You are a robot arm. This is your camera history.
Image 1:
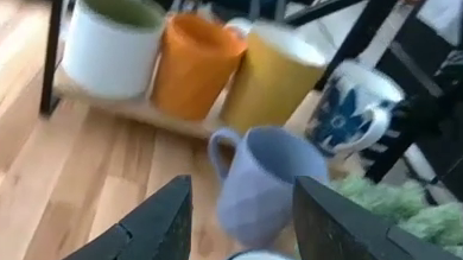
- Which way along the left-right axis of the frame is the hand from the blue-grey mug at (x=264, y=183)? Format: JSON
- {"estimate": "left"}
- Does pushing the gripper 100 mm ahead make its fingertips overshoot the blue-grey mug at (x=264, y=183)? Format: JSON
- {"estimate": false}
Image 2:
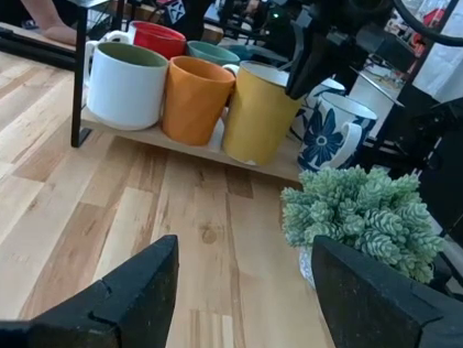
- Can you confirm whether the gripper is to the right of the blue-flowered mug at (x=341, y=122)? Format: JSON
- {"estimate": false}
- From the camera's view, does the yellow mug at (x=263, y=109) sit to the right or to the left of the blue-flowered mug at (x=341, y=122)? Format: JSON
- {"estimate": "left"}
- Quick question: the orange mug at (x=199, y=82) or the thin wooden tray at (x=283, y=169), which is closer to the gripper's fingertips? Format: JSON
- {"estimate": "orange mug"}
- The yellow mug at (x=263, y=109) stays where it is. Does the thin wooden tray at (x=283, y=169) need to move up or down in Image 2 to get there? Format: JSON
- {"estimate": "up"}
